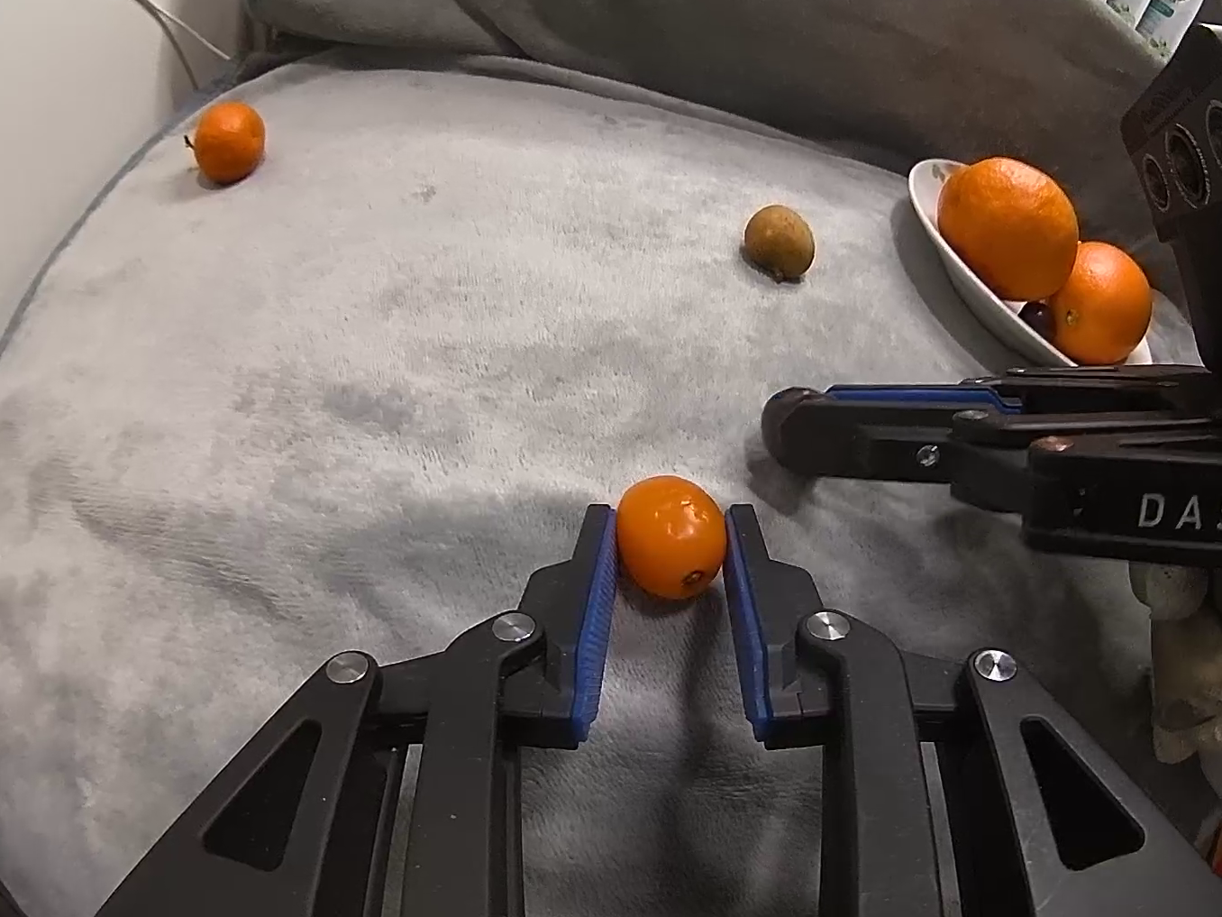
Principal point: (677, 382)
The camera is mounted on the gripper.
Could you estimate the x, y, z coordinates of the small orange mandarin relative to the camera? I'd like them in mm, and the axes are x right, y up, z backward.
0, -34, -106

